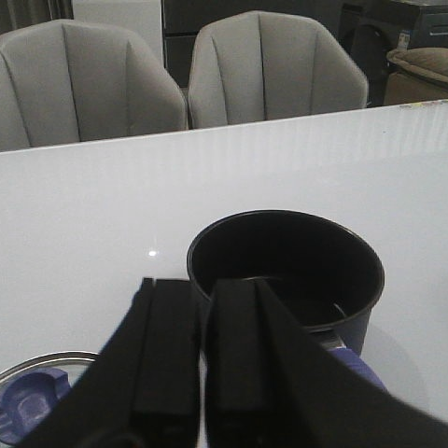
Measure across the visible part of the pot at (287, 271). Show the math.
Real span ≈ 17.5 cm
Edge pixels: (193, 240), (379, 298)
Span in pixels = √((379 - 193)² + (298 - 240)²) = 195 px
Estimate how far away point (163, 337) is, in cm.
9.1
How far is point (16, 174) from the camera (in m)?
0.782
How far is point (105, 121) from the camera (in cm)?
110.3
